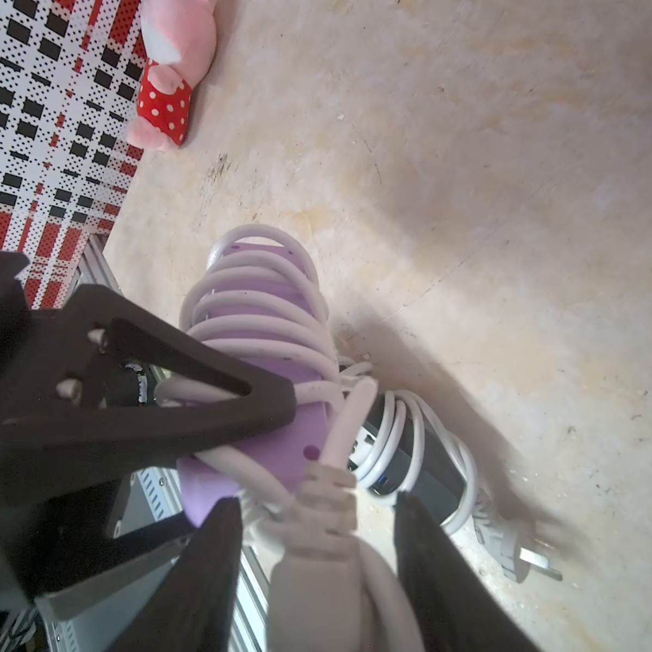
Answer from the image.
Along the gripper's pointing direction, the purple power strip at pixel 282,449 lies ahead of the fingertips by 3 cm.
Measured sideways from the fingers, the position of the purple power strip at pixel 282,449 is 1 cm to the left.
